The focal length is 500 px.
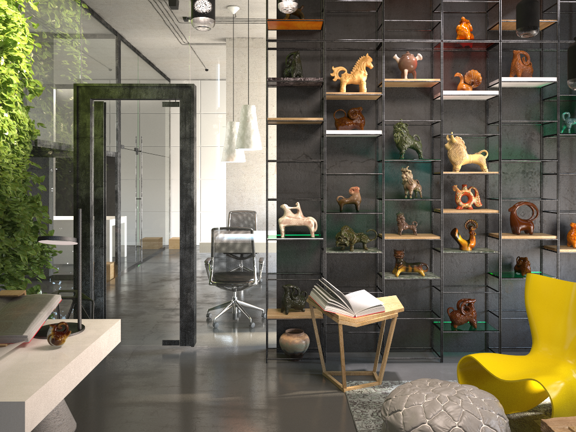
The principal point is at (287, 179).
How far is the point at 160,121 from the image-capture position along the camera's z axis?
4.56m

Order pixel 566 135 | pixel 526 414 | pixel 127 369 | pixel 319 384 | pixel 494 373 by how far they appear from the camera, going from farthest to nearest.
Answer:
1. pixel 566 135
2. pixel 127 369
3. pixel 319 384
4. pixel 526 414
5. pixel 494 373

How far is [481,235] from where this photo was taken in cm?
451

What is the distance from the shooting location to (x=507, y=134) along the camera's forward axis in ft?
14.8

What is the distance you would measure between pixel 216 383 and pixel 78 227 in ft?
6.45

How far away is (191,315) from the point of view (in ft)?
14.8

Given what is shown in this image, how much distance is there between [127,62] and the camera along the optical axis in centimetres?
454

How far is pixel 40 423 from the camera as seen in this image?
2892 mm

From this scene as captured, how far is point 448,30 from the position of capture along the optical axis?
4500mm

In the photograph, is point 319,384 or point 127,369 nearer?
point 319,384

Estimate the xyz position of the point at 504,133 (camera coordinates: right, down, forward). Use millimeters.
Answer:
(1960, -425, 4508)

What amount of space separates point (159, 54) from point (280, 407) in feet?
10.3

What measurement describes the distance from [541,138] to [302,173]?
219 centimetres

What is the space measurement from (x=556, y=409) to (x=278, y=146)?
2821 mm

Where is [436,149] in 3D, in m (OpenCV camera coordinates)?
(1.35, -0.28, 4.50)

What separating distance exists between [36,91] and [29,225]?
3.97ft

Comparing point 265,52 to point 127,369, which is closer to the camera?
point 127,369

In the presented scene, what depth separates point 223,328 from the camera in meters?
4.55

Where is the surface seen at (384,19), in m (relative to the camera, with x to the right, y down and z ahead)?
(0.82, -1.36, 4.22)

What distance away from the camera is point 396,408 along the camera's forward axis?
106 inches

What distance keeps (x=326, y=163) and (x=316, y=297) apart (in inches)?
49.1

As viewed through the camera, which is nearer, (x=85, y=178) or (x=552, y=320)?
(x=552, y=320)

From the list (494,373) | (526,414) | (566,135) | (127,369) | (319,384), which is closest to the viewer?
(494,373)
